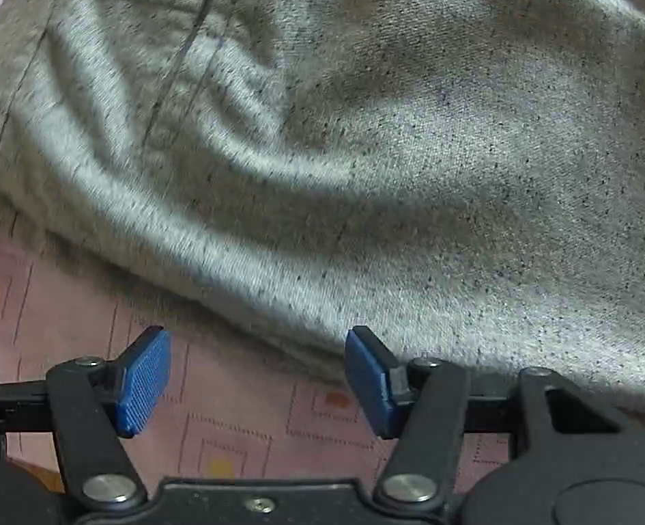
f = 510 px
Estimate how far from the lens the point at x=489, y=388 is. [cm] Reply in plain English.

From where the picture was taken, the point at x=489, y=388 is about 10.1 centimeters away.

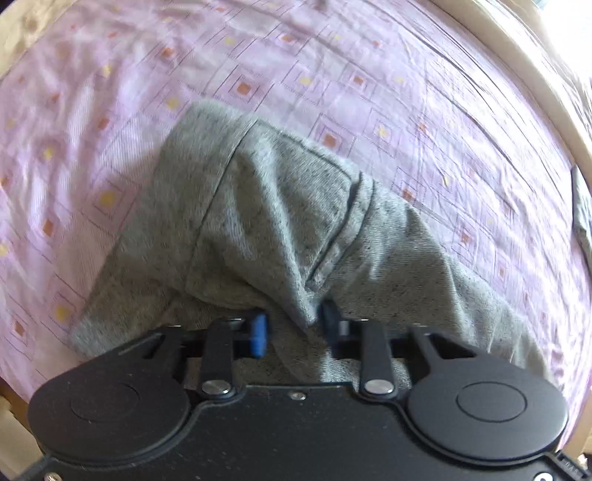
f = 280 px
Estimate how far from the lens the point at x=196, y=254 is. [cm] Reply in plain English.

From where the picture was taken, the point at x=196, y=254 is about 10.7 centimeters away.

